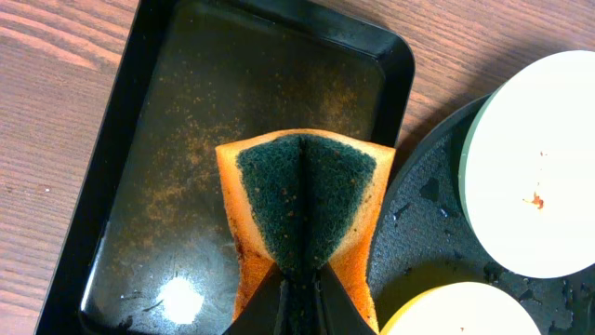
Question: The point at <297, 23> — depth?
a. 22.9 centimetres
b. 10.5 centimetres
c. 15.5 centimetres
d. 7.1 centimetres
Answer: a.

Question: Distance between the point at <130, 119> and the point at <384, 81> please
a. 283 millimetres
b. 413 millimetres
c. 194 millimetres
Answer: c.

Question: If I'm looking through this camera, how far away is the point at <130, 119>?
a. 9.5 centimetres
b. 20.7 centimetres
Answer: b.

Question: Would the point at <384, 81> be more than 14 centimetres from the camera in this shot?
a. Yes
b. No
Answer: a.

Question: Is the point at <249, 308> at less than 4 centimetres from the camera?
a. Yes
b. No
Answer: b.

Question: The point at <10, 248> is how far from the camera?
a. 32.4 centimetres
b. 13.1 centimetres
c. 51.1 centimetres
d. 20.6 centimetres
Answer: d.

